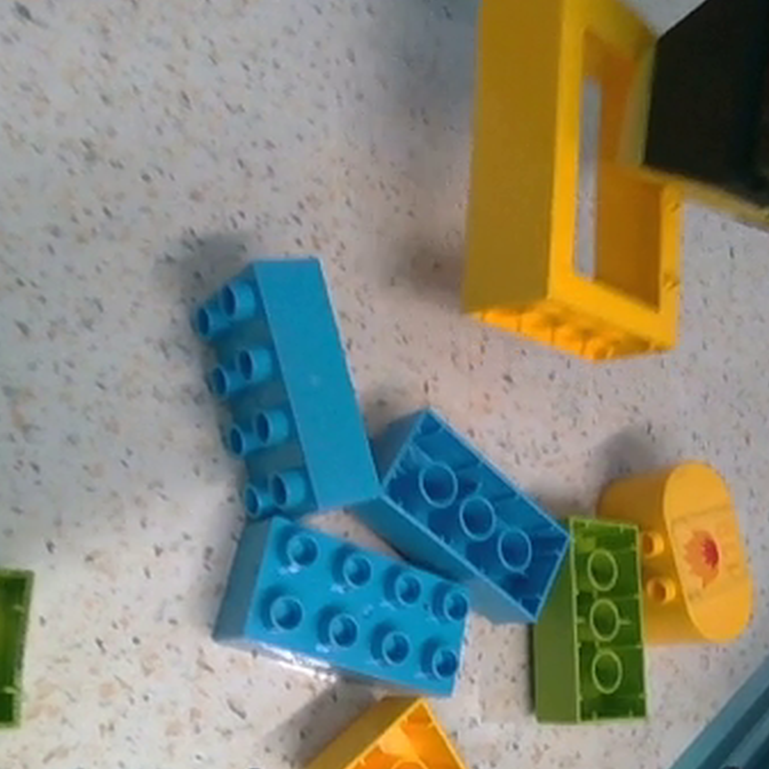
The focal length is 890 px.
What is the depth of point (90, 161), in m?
0.23
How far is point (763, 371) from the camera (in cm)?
40.4
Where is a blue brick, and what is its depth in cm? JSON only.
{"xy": [312, 598], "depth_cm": 22.3}
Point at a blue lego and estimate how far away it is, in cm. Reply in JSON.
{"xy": [282, 381], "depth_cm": 21.5}
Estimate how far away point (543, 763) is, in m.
0.28
